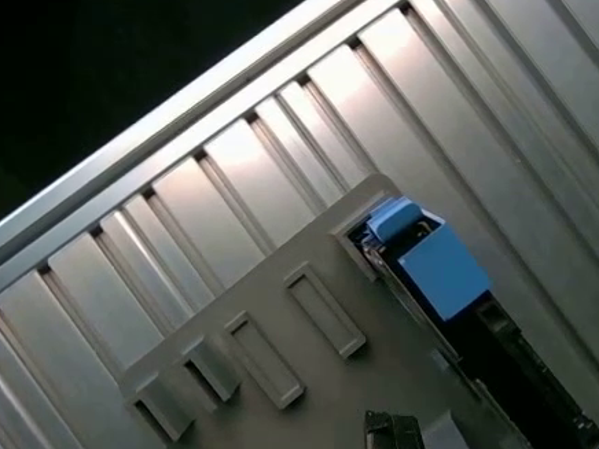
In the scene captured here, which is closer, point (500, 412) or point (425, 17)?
point (500, 412)

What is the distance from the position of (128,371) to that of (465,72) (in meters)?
0.275

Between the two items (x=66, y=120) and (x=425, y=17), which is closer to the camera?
(x=425, y=17)

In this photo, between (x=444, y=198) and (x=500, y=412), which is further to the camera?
(x=444, y=198)

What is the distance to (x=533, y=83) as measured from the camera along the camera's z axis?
324 millimetres

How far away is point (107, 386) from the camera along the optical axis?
1.135ft

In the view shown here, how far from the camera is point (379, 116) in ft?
1.092

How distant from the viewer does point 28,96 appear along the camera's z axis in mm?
1224

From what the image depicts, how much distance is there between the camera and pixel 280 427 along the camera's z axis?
0.330 m

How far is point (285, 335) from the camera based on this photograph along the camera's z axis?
0.329m

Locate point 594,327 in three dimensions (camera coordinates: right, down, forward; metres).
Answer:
(0.183, 0.064, 0.320)

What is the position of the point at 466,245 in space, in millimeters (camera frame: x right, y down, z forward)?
(103, 13, 327)

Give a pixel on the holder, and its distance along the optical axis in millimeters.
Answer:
[370, 387], 325 millimeters

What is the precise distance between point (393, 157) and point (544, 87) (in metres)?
0.105

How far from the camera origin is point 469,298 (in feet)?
0.571

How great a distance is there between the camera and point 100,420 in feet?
1.135

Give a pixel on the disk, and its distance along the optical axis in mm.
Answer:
[441, 271], 175 mm

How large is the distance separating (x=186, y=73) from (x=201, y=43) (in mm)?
73
